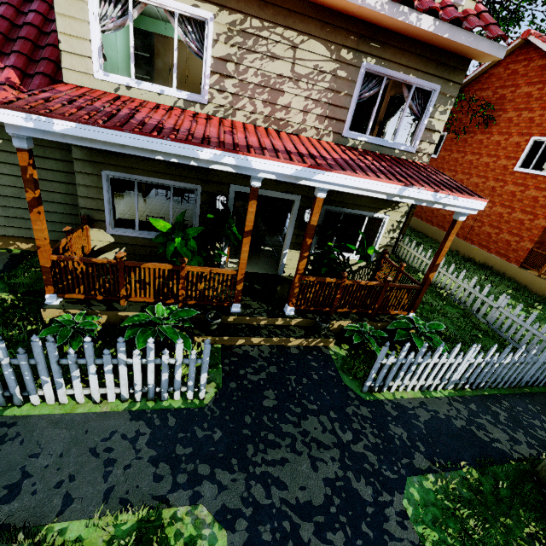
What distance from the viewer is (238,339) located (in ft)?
17.9

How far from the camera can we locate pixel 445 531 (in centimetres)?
342

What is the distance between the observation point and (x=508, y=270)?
1239 cm

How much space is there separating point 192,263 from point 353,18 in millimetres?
5671

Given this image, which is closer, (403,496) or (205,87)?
(403,496)

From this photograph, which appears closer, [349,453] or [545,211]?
[349,453]

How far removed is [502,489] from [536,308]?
909 cm

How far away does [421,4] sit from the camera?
5.05 m

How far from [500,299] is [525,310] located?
10.6ft

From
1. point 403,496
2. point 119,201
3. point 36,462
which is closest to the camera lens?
point 36,462

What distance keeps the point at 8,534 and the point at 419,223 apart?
20.2m

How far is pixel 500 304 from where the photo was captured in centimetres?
782

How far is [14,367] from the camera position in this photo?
4.18 meters

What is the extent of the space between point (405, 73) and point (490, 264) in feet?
36.9

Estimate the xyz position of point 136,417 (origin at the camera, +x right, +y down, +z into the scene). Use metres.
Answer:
(-1.95, 2.07, 3.90)

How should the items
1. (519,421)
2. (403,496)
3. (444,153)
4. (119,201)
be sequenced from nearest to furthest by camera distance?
(403,496)
(519,421)
(119,201)
(444,153)

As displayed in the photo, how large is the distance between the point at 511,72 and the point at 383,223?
12760 mm

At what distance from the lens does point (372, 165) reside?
546cm

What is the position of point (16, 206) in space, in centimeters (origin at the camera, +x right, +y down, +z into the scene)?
(-607, -159, 646)

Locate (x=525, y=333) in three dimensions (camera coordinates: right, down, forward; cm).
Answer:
(752, 182, 814)

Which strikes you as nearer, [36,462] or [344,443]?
[36,462]

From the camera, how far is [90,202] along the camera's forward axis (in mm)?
5918

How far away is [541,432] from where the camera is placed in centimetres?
511
